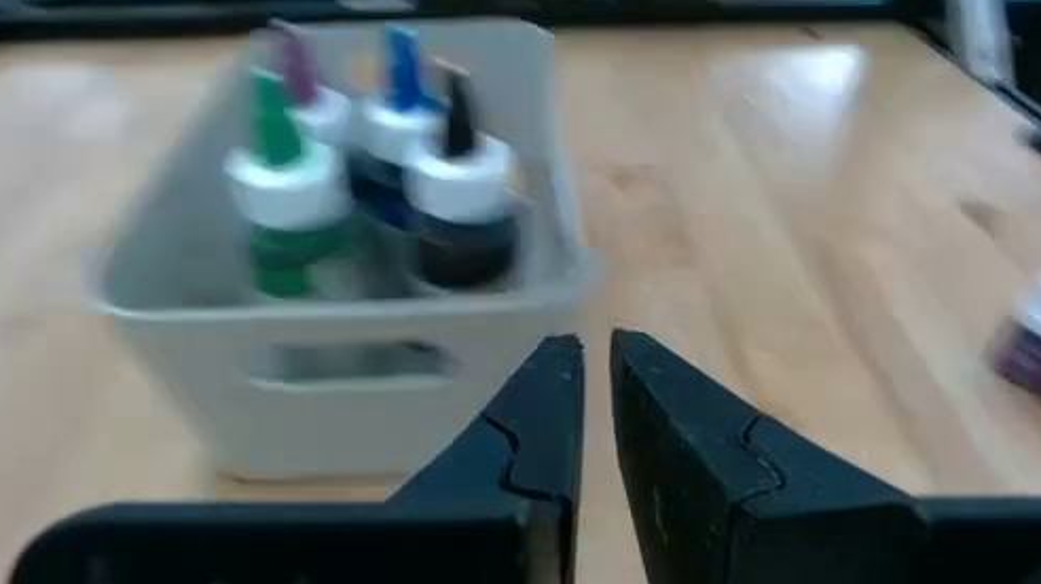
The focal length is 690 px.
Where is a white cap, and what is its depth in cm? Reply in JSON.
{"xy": [458, 187], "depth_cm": 18.7}
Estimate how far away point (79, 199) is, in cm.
35.4
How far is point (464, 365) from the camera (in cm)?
18.3
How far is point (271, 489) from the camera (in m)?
0.219
